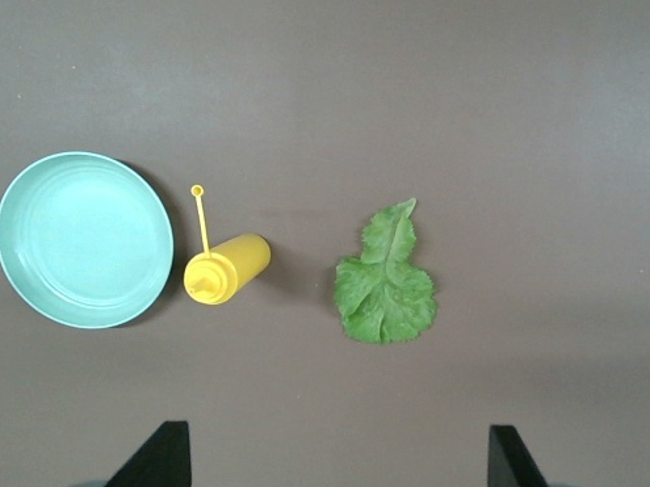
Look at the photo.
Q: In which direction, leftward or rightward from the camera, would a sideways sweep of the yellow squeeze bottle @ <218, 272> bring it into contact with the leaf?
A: rightward
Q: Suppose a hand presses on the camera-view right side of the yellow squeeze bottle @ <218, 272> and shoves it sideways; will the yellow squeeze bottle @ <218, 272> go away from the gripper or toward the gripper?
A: away from the gripper
